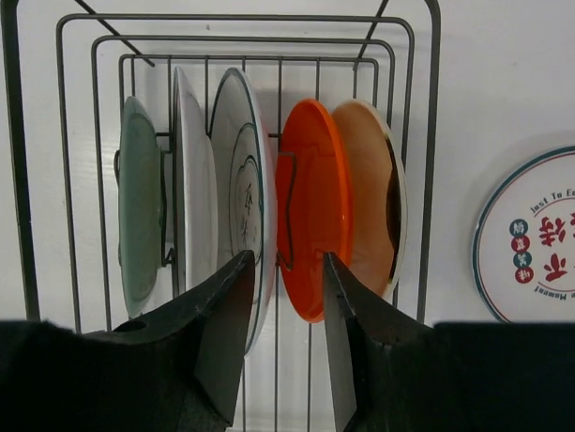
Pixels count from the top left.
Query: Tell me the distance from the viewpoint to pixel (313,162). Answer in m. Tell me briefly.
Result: Approximately 0.230 metres.
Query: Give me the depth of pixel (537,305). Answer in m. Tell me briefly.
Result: 0.313 metres.
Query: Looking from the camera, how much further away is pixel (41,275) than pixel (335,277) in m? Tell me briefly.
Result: Looks like 0.243 metres.
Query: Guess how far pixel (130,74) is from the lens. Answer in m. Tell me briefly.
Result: 0.319 metres.
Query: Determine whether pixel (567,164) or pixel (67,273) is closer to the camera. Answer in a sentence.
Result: Pretty sure it's pixel (567,164).
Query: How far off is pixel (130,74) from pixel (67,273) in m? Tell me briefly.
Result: About 0.193 metres, straight-line.
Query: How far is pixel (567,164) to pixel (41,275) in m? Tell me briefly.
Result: Around 0.481 metres.
